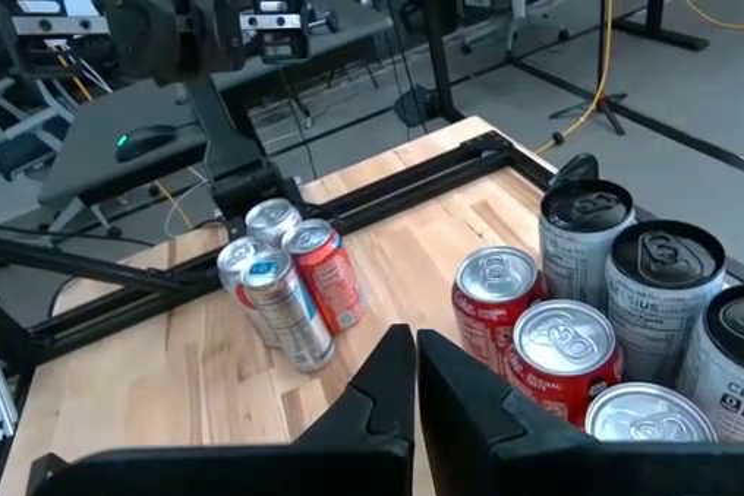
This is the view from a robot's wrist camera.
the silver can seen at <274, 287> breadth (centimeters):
4.8
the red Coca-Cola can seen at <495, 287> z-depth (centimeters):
31.3
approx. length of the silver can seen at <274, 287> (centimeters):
14.0
